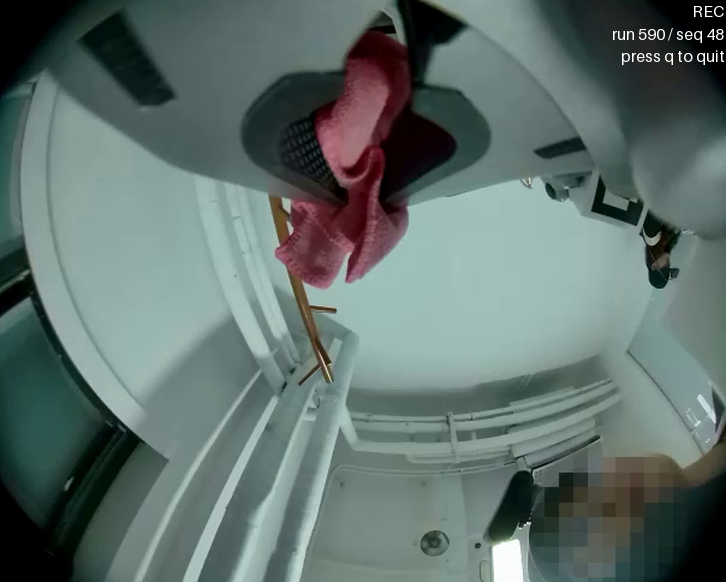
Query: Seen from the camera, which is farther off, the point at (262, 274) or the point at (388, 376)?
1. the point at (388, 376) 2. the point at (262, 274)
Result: 1. the point at (388, 376)
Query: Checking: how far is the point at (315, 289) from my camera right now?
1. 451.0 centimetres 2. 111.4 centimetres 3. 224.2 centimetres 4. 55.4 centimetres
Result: 2. 111.4 centimetres
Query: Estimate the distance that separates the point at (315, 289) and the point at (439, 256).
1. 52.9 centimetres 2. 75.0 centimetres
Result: 2. 75.0 centimetres
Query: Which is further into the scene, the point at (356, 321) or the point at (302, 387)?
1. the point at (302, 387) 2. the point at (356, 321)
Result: 2. the point at (356, 321)
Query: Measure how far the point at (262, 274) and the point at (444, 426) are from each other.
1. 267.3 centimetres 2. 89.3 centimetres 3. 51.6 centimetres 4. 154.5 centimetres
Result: 4. 154.5 centimetres
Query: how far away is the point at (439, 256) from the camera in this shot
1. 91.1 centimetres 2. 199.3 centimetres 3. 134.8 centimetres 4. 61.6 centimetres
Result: 1. 91.1 centimetres
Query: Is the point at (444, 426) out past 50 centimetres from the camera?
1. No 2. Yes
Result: 2. Yes
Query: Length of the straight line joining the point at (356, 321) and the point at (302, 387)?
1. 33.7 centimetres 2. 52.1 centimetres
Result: 2. 52.1 centimetres
